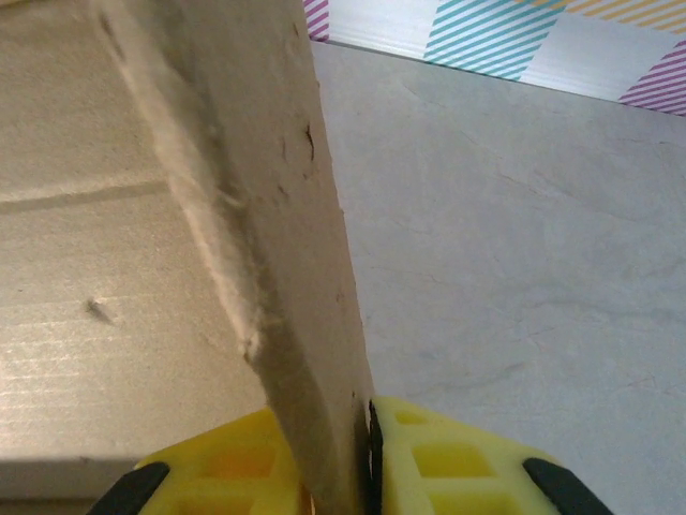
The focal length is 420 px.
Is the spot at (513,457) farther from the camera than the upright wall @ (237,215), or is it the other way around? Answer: The spot at (513,457) sits farther back.
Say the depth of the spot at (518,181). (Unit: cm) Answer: I'd say 35.7 centimetres.
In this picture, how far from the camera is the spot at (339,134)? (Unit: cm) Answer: The camera is 36.6 centimetres from the spot at (339,134).
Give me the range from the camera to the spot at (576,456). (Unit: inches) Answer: 12.3 inches from the camera.
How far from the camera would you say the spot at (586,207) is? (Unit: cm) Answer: The camera is 35.3 centimetres from the spot at (586,207).
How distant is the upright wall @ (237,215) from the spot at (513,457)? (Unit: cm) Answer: About 5.5 centimetres, straight-line.
